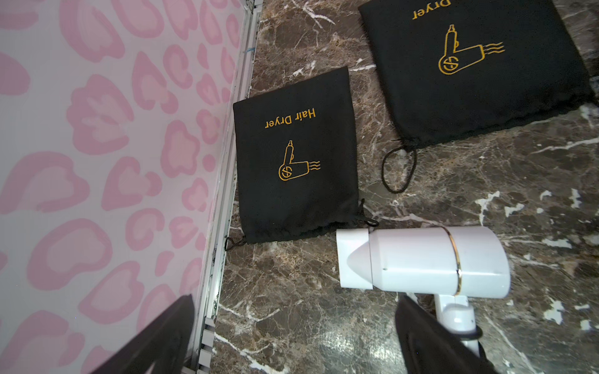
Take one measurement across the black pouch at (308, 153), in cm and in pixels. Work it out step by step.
Real size ≈ 20.0 cm
Edge pixels: (237, 159), (356, 150)
Size in the image = √((356 - 237)² + (159 - 150)²) = 119 px
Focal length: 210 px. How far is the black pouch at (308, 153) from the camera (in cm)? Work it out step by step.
Distance from the camera = focal length · real size / size in the image = 210 · 20.0 / 119 = 35.3 cm
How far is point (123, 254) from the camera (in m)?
0.283
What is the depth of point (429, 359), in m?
0.074
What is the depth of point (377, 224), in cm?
26.5
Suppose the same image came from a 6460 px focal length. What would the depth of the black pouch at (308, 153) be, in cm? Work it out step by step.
Distance from the camera = focal length · real size / size in the image = 6460 · 20.0 / 119 = 1085.7 cm
